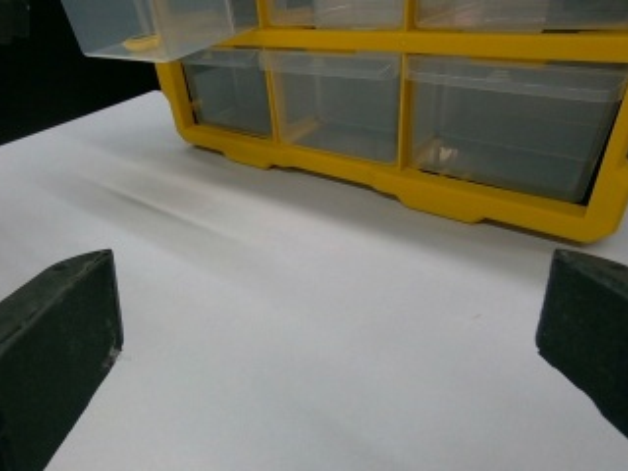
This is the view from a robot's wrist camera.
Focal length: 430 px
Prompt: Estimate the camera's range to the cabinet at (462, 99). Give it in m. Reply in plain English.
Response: The cabinet at (462, 99) appears at a camera distance of 0.273 m.

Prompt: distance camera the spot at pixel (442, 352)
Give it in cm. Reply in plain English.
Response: The distance between the lens and the spot at pixel (442, 352) is 20.7 cm.

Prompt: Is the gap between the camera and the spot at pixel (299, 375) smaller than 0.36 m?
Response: Yes.

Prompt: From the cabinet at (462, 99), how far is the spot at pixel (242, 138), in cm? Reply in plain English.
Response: In the real scene, the cabinet at (462, 99) and the spot at pixel (242, 138) are separated by 20.6 cm, point to point.

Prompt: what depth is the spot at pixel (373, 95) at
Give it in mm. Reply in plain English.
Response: The spot at pixel (373, 95) lies at roughly 306 mm from the camera.

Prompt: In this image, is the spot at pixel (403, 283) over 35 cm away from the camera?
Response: No.

